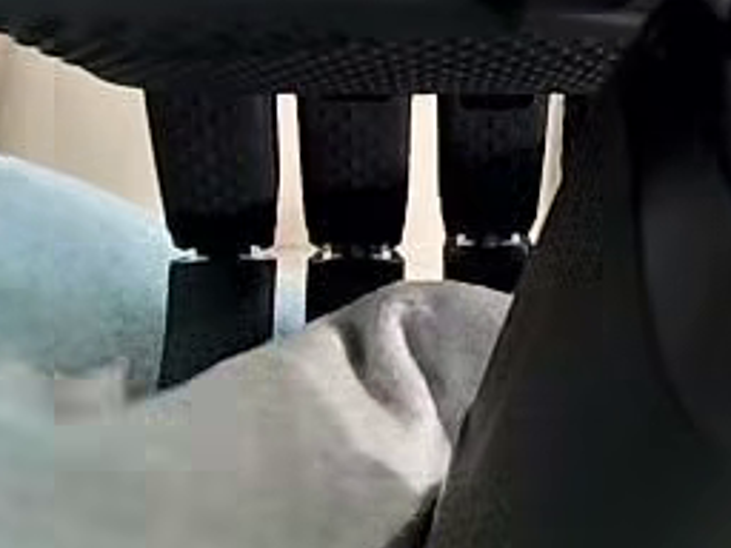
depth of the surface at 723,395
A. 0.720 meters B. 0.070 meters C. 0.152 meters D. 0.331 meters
B
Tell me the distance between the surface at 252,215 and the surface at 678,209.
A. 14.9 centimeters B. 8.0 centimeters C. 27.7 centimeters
B
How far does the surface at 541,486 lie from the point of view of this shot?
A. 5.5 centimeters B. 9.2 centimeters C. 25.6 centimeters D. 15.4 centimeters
B
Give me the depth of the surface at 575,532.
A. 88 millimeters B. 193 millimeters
A
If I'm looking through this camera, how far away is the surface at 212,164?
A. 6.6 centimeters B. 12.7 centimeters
B
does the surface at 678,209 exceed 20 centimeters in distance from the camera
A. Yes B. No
B
